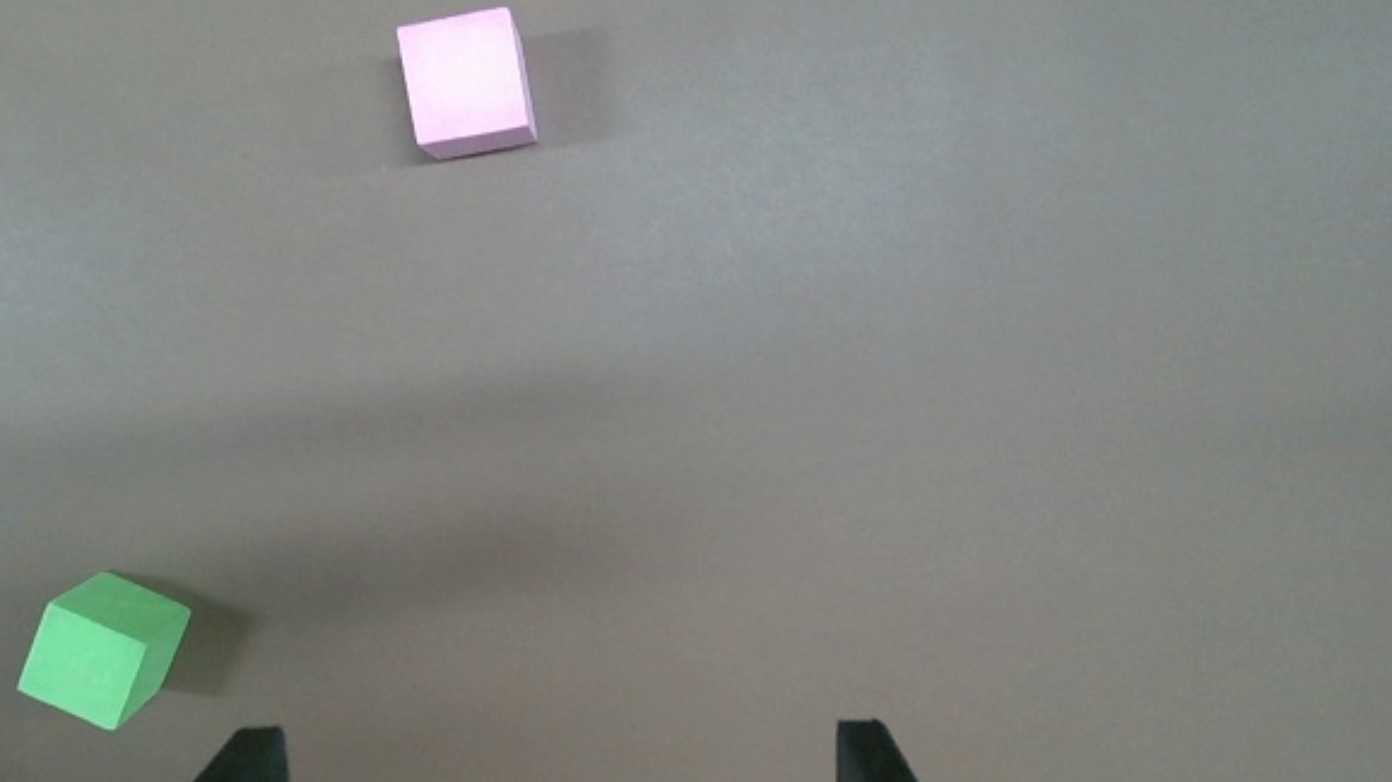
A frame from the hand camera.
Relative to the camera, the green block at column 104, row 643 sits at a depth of 52.5 cm.
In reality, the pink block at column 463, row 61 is 6.2 cm wide.
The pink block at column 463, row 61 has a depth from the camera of 48.4 cm.
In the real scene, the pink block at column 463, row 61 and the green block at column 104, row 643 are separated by 38.2 cm, point to point.
